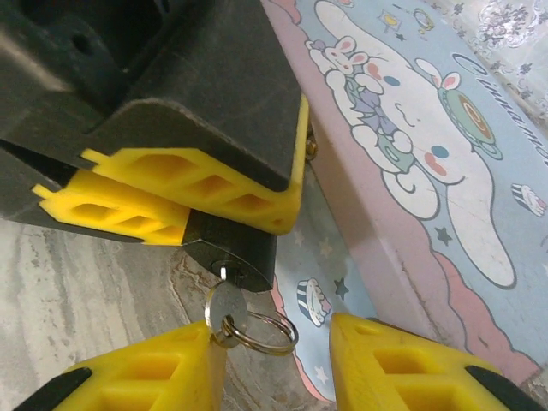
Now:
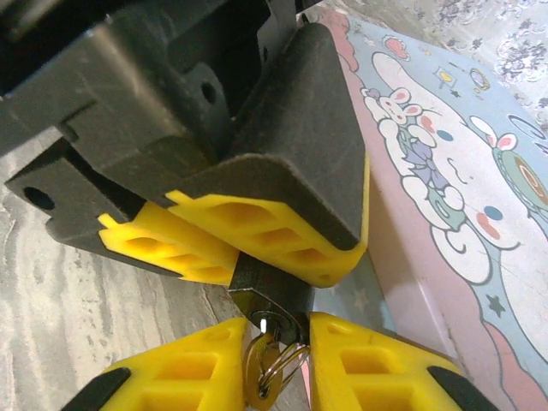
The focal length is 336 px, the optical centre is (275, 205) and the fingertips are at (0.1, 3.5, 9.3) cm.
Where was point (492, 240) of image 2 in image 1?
[439, 177]
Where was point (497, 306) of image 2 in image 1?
[444, 236]
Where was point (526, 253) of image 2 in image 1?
[469, 185]
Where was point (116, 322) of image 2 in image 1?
[79, 320]
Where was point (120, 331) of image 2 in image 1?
[83, 330]
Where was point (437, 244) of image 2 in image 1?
[388, 187]
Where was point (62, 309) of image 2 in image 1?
[19, 311]
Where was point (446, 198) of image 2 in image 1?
[395, 142]
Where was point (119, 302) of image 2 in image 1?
[81, 300]
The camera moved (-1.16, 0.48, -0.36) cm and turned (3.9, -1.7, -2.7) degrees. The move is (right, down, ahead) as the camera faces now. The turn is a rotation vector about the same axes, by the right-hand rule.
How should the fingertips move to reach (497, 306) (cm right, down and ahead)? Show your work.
In image 1: (444, 236)
Lens distortion: small
Corrected for the turn = (444, 236) rotated by (-3.9, 1.7, 2.7) degrees = (456, 268)
Shift in x = 456 - 497 = -41 px
Pixels from centre = 456 - 275 = 181 px
Depth = (focal length * move right - pixels from centre * move ahead) / shift = (336 * (-1.16) - 181 * (-0.36)) / (-41) = (-389.76 - (-65.16)) / (-41) = -324.6 / (-41) = 7.9 cm
Right of the camera = (x - centre x) * depth / focal length = (497 - 275) * 7.9 / 336 = 5.2 cm
Down from the camera = (y - centre y) * depth / focal length = (306 - 205) * 7.9 / 336 = 2.4 cm
From the fingertips = (right, down, depth) - fingertips = (5.2, 2.4, 7.9) - (0.1, 3.5, 9.3) = (5.1, -1.1, -1.4) cm
Between the fingers? no
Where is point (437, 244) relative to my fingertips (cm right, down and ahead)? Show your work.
In image 1: (388, 187)
Lens distortion: small
Corrected for the turn = (388, 187) rotated by (-3.9, 1.7, 2.7) degrees = (399, 215)
Shift in x = 399 - 437 = -38 px
Pixels from centre = 399 - 275 = 124 px
Depth = (focal length * move right - pixels from centre * move ahead) / shift = (336 * (-1.16) - 124 * (-0.36)) / (-38) = (-389.76 - (-44.64)) / (-38) = -345.12 / (-38) = 9.1 cm
Right of the camera = (x - centre x) * depth / focal length = (437 - 275) * 9.1 / 336 = 4.4 cm
Down from the camera = (y - centre y) * depth / focal length = (244 - 205) * 9.1 / 336 = 1.1 cm
From the fingertips = (right, down, depth) - fingertips = (4.4, 1.1, 9.1) - (0.1, 3.5, 9.3) = (4.3, -2.4, -0.2) cm
Between the fingers? no
